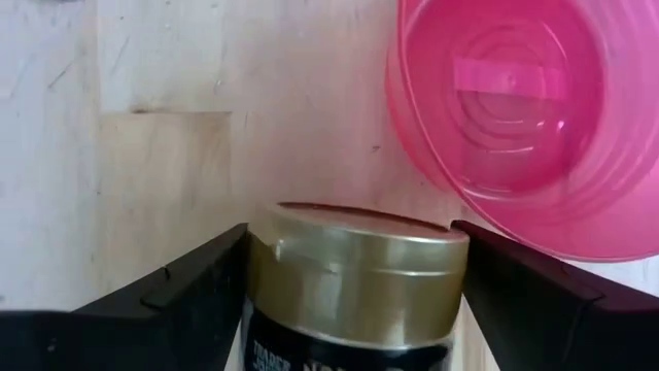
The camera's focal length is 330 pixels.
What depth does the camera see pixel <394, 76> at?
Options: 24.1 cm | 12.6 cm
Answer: 12.6 cm
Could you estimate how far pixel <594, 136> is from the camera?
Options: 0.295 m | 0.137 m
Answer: 0.137 m
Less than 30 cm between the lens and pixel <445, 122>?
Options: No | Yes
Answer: Yes
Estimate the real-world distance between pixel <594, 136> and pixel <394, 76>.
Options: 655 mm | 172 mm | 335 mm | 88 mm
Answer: 88 mm
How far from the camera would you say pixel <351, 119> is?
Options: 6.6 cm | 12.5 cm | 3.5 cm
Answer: 12.5 cm
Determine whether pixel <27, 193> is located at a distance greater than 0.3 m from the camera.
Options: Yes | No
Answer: No
